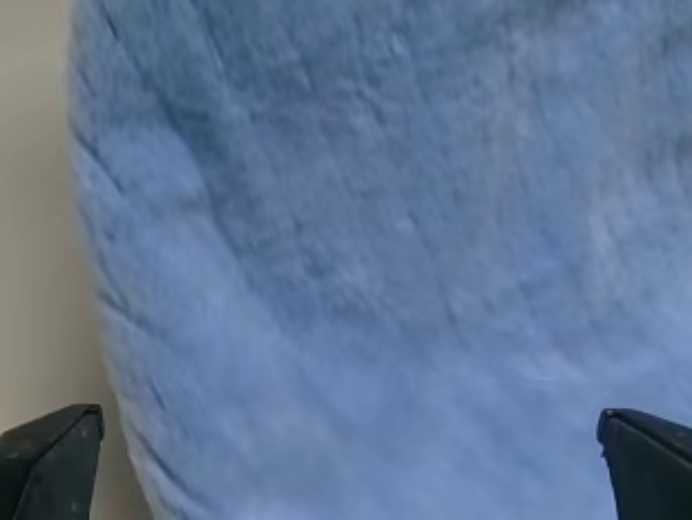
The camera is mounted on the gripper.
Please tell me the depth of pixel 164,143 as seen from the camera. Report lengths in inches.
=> 5.4
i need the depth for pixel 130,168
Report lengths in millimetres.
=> 133
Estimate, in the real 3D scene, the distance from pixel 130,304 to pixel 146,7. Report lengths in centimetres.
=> 4.4
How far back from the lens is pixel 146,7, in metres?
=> 0.132
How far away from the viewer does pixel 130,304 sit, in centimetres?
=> 13.1
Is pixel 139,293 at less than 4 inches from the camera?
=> nope
